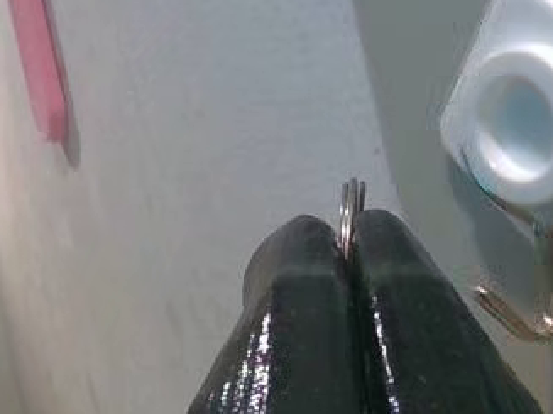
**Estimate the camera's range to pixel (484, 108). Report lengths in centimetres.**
approximately 13.2 cm

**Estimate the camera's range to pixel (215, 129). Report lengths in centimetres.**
approximately 29.6 cm

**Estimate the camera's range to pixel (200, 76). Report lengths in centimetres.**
approximately 30.0 cm

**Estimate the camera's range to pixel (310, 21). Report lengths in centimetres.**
approximately 20.7 cm

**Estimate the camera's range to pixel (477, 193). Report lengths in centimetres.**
approximately 14.5 cm

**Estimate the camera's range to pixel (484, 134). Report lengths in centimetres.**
approximately 13.3 cm

